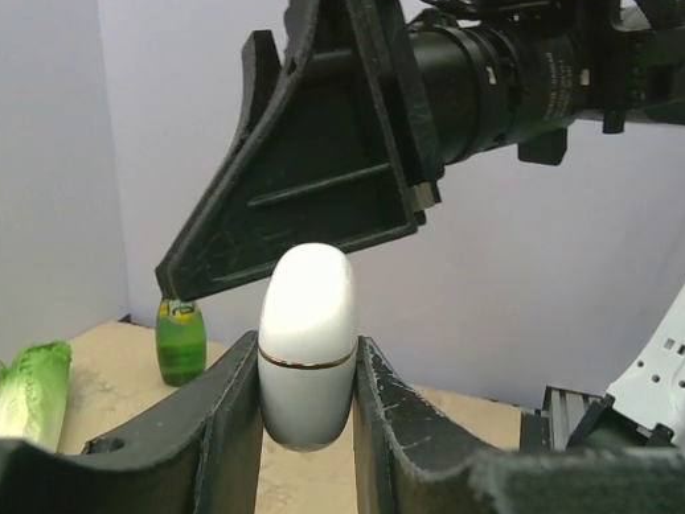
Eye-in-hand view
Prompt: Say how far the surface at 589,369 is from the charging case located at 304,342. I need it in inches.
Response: 27.4 in.

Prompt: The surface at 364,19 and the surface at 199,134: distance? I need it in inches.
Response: 27.4 in.

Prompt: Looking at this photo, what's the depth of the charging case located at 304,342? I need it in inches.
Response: 4.2 in.

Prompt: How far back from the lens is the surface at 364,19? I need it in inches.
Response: 6.6 in.

